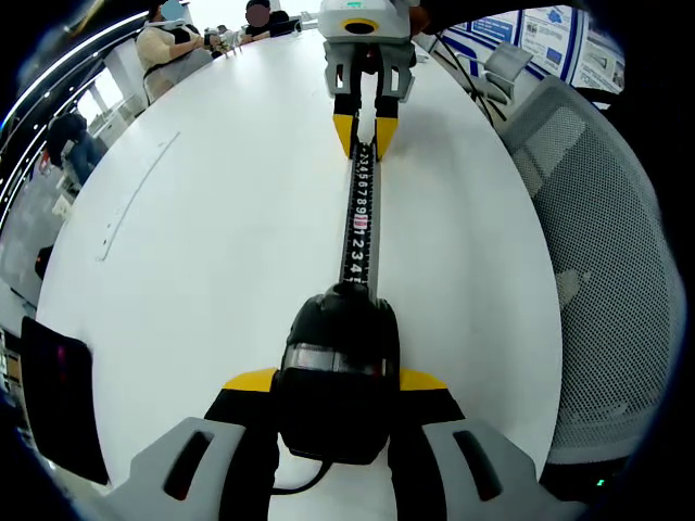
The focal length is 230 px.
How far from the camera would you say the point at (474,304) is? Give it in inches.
6.4
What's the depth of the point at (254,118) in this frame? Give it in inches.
11.9
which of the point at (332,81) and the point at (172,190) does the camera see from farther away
point at (172,190)
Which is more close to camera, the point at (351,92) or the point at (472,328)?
point at (472,328)
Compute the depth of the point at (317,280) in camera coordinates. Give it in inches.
7.1
